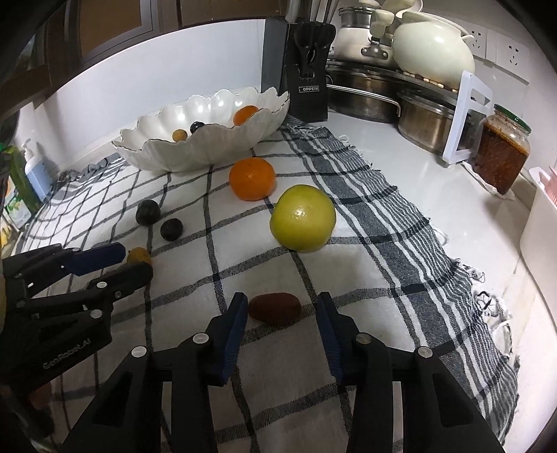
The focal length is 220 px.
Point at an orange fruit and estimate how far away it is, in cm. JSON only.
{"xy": [252, 178], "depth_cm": 19.0}
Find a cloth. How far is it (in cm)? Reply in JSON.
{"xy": [383, 266], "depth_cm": 15.1}
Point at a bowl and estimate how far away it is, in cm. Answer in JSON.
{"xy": [148, 145], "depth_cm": 17.9}
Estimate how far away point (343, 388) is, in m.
0.10
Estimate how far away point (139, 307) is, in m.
0.13
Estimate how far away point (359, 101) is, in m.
0.36
